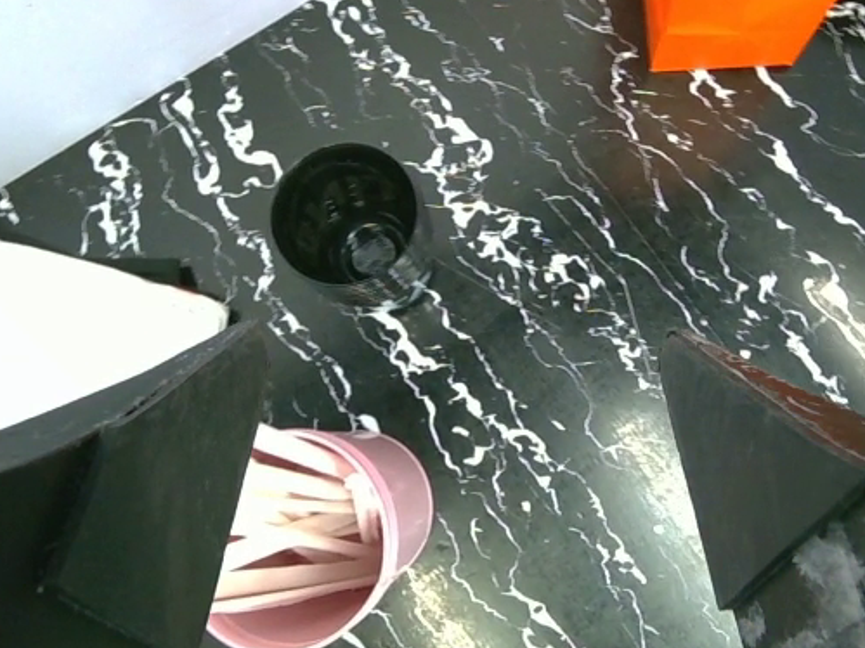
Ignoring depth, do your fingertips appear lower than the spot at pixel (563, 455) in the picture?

No.

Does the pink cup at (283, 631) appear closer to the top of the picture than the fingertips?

No.

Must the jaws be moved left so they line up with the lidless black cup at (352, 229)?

Yes.

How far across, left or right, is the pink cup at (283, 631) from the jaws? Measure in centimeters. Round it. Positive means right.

-10

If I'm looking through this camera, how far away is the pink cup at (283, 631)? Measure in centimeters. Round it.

34

